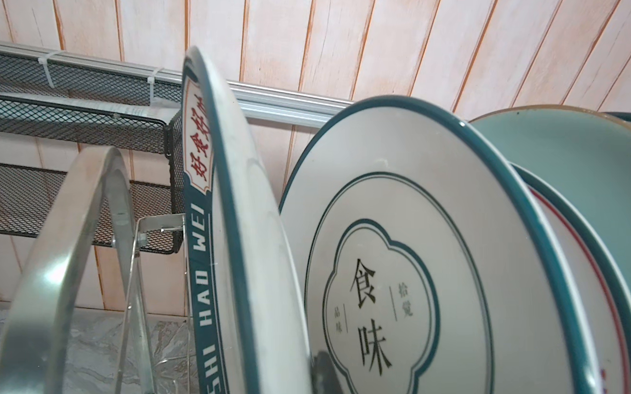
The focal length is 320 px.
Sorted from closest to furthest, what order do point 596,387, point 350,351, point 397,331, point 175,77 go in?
point 596,387, point 397,331, point 350,351, point 175,77

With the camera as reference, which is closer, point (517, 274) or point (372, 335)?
point (517, 274)

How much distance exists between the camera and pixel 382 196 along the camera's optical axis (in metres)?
0.159

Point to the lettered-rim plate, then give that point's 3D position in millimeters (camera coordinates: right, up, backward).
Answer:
(248, 254), at (-15, -12, -69)

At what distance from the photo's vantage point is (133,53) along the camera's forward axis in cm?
36.5

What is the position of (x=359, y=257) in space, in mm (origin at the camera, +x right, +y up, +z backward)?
(23, -30, -177)

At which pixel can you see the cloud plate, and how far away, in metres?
(406, 304), 0.145 metres

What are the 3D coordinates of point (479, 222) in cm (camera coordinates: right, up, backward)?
(5.2, -0.8, -10.5)

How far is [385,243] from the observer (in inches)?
6.26

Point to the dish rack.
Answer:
(131, 329)

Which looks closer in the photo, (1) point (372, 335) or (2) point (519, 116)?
(1) point (372, 335)

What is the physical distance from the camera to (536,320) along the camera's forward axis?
0.282 feet

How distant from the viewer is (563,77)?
0.430 m

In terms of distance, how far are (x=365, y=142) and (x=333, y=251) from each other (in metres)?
0.069

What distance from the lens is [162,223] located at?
0.238m

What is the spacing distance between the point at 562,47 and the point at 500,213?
1.450 ft

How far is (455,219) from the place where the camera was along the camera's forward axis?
11.8cm

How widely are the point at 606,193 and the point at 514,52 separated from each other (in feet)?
1.073

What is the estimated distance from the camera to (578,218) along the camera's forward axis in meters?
0.131

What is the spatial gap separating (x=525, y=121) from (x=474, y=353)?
12.9cm
